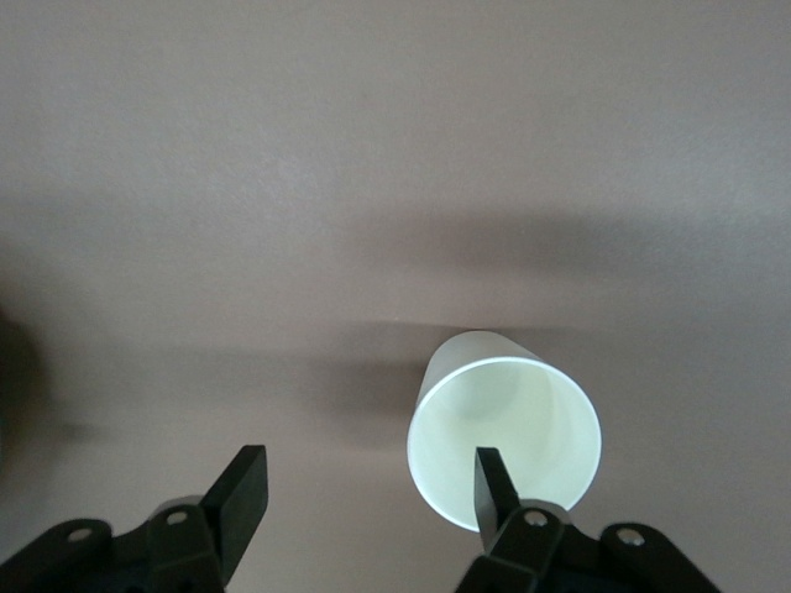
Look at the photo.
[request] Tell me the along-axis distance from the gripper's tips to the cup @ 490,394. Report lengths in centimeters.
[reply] approx. 10.6 cm
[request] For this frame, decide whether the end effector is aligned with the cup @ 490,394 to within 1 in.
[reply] no
